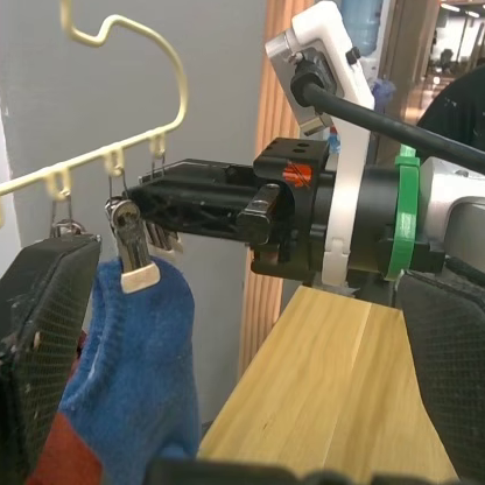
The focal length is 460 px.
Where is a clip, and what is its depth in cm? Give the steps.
Pixel: (141, 274)
Opposite edges: (123, 199), (142, 288)
Size in the image = √((142 − 123)² + (288 − 199)²) = 91 px
Real size ≈ 4.1 cm
Distance = focal length × real size / size in the image = 460 × 4.1 / 91 = 20.7 cm
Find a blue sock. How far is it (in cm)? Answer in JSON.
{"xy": [122, 352], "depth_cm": 20.6}
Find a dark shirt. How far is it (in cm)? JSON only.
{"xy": [480, 111], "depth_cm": 89.4}
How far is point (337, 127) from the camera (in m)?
0.183
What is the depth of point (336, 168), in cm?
19.3
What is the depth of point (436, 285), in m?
0.094
